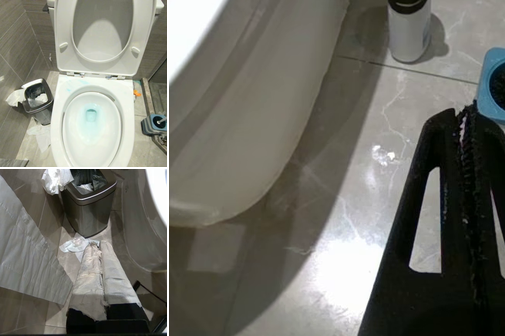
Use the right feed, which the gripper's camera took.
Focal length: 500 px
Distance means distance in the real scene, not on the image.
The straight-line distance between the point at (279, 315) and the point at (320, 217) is 14.4 centimeters.
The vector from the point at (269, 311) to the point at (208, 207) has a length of 16.0 centimeters.
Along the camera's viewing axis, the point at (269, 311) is 69.2 centimeters out.
